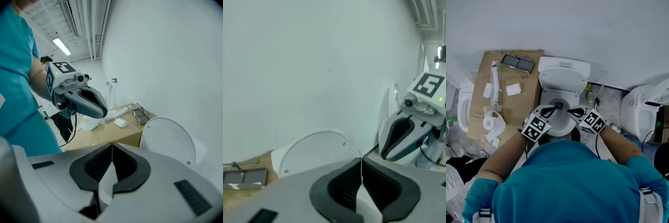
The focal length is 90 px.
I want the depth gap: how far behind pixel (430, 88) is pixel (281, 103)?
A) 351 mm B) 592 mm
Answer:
A)
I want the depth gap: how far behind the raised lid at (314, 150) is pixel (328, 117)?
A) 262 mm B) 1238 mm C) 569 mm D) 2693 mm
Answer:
A)
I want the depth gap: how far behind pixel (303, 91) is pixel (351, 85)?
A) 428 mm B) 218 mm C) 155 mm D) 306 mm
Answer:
C)
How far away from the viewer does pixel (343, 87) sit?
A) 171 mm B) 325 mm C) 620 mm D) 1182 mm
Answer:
C)
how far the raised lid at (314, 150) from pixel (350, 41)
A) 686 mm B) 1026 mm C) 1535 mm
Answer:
A)
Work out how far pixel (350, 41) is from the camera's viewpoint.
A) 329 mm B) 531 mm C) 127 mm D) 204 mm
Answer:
B)
